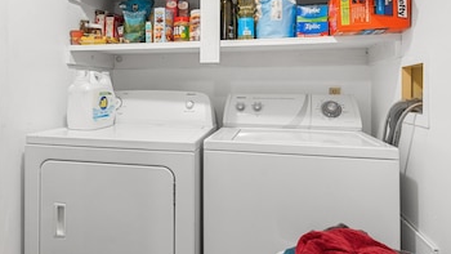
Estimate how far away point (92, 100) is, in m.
1.885
